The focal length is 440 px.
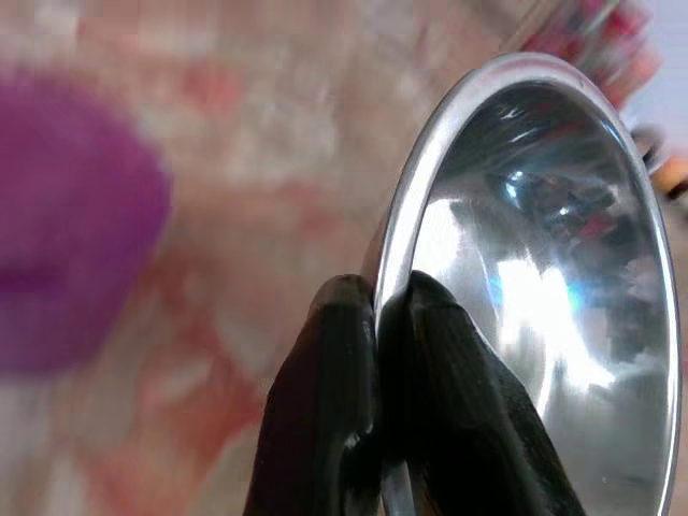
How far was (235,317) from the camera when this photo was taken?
0.654 feet

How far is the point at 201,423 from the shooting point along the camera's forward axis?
170mm

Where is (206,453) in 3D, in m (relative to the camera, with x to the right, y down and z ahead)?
(-0.053, 0.073, 0.165)

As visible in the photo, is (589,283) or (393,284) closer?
(393,284)

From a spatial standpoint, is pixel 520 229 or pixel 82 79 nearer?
pixel 520 229

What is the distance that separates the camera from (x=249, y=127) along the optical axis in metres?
0.28

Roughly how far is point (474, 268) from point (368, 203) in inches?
5.69

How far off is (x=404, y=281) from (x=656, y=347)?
151 millimetres

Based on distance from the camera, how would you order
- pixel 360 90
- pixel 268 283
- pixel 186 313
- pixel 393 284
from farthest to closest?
pixel 360 90 → pixel 268 283 → pixel 186 313 → pixel 393 284

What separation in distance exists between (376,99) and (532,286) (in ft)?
0.85

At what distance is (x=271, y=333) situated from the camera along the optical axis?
20.3 centimetres

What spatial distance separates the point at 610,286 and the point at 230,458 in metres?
0.17

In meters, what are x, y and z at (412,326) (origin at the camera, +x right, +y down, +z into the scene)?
(0.011, 0.011, 0.074)

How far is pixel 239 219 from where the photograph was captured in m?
0.23

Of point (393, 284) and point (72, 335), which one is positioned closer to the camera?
point (393, 284)

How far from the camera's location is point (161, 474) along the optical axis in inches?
6.05

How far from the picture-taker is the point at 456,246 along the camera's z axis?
15.4 cm

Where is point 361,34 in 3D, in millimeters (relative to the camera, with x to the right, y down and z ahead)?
(15, -233, 445)

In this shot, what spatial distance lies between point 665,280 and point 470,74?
0.13 m

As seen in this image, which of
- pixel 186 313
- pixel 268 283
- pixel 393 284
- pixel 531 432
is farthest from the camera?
pixel 268 283

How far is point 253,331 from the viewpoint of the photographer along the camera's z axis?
0.20 metres

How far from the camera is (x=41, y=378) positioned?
149 mm
